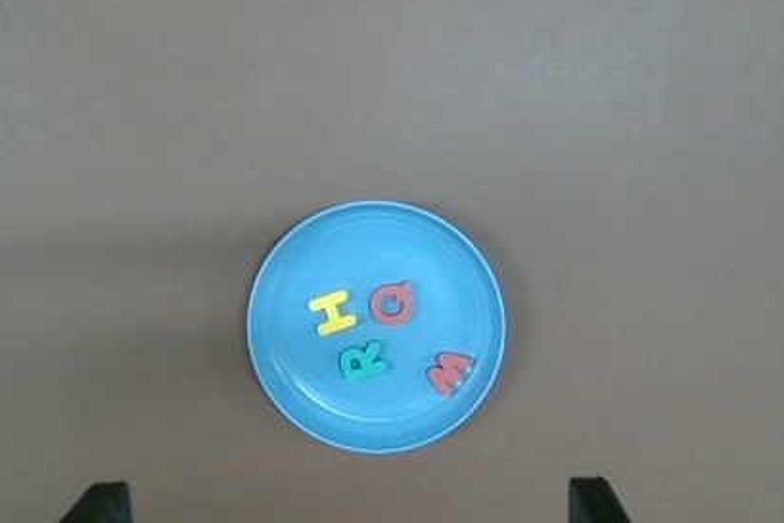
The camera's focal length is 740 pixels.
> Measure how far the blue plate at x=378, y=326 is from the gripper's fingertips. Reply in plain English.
The blue plate is located 42.2 centimeters from the end effector's fingertips.
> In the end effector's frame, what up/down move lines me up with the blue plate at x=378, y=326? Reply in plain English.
The TCP, moving up or down in the gripper's frame to center on the blue plate at x=378, y=326, needs to go 7.3 centimeters down.
